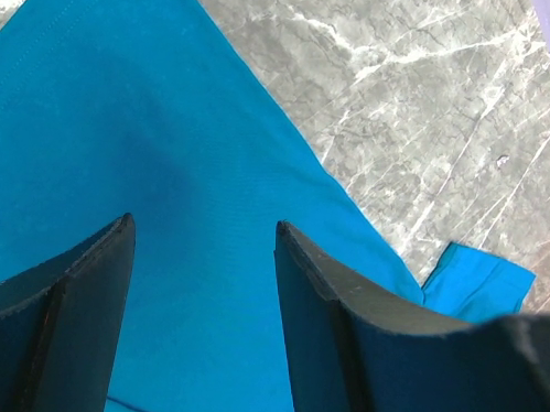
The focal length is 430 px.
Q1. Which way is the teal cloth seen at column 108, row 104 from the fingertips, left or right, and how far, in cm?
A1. left by 5.2

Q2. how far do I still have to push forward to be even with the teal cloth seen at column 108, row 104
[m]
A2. 0.085

